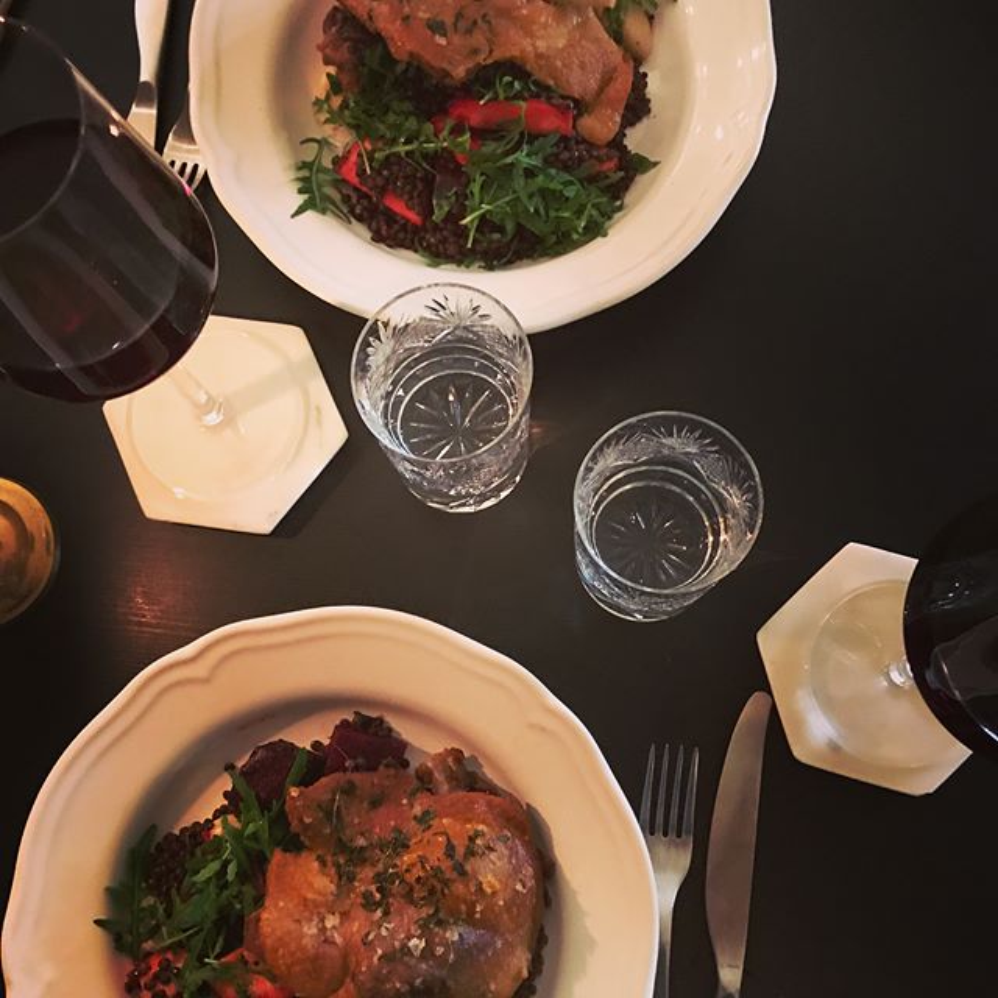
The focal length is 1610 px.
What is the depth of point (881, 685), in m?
0.68
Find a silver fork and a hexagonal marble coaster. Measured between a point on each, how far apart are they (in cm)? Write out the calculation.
Silver fork: pixel (668, 839), depth ≈ 65.3 cm
Hexagonal marble coaster: pixel (847, 679), depth ≈ 67.9 cm
Difference in the image plane ≈ 10.0 cm
Depth difference = 67.9 - 65.3 = 2.6 cm
Straight-line distance = √(difference in the image plane² + depth difference²) = √(10.0² + 2.6²) = 10.3 cm
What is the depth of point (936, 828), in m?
0.66
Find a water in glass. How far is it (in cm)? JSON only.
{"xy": [448, 395], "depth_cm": 74.2}
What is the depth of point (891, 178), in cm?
76.3
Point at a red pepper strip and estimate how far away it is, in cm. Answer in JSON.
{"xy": [512, 114], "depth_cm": 74.0}
